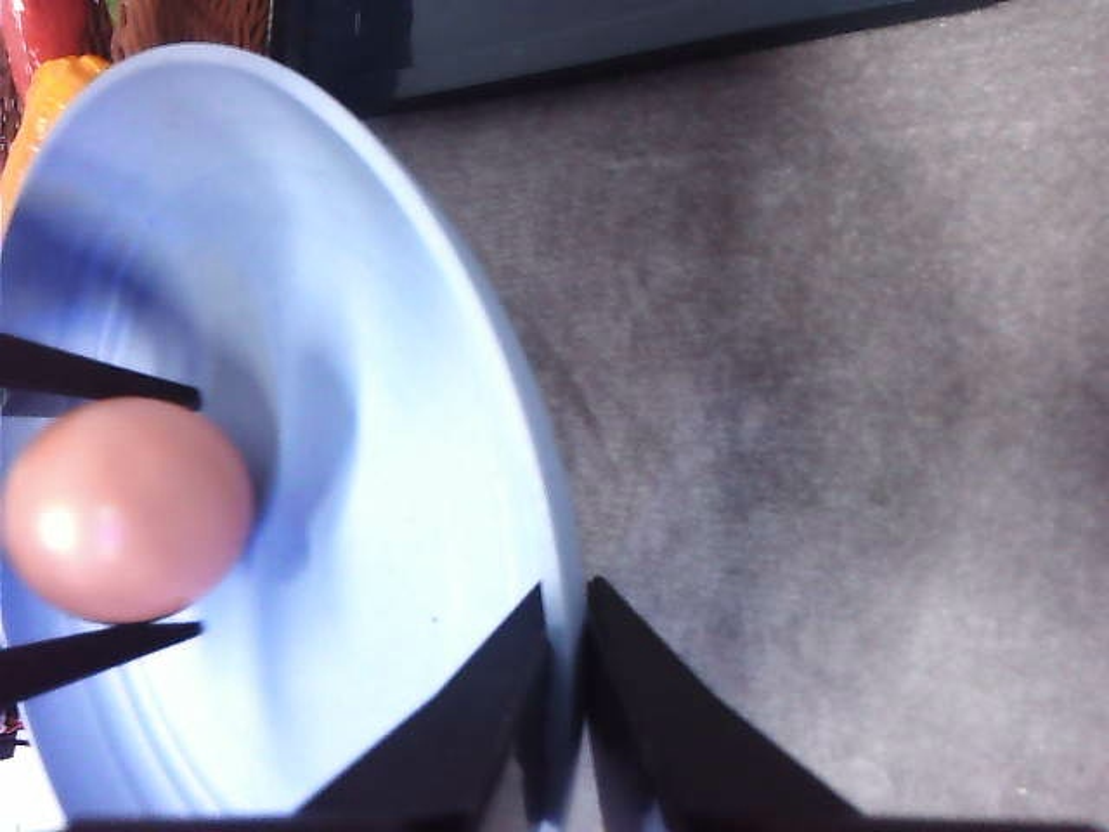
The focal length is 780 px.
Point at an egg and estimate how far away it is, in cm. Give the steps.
Position in the image: (129, 501)
Edge pixels: (127, 397), (127, 621)
Apparent span = 621 - 397 = 224 px
Actual span ≈ 4.6 cm
Depth = focal length * actual span / apparent span = 780 * 4.6 / 224 = 16.0 cm
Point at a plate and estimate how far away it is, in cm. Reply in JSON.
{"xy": [217, 234], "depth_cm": 16.9}
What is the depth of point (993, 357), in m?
0.149
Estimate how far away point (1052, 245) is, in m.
0.143
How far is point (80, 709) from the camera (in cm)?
19.3
